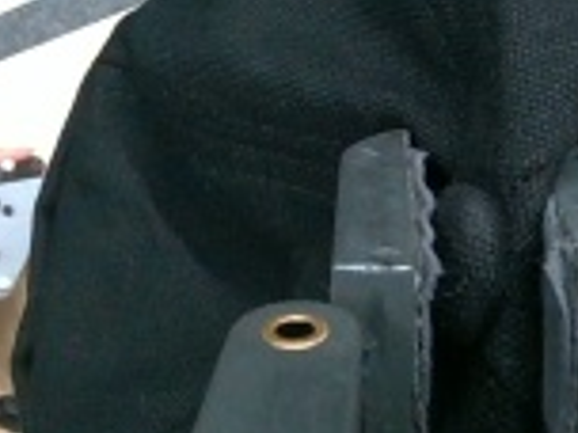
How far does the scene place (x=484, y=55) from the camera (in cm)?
9.8

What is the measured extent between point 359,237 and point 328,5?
0.170ft

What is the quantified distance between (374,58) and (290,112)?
1.6 centimetres

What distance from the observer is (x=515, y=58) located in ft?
0.30

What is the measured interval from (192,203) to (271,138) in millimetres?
28

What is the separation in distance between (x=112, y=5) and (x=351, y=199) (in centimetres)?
139.2

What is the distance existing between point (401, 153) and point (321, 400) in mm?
45

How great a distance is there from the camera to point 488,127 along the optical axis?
9.5cm

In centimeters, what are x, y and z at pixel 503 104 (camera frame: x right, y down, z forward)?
(2.5, -1.3, 9.2)

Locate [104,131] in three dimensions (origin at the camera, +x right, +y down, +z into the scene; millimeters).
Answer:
(-36, -17, 170)

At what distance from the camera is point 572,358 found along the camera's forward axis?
78 mm

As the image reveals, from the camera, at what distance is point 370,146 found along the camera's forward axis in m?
0.11

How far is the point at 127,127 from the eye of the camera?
0.547 ft

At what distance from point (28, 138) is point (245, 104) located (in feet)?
1.41

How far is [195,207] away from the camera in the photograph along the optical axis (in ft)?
0.49

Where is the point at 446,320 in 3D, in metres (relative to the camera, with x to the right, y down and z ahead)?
(0.018, 0.011, 0.091)

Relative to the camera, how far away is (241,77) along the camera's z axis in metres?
0.13

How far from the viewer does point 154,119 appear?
15.8cm
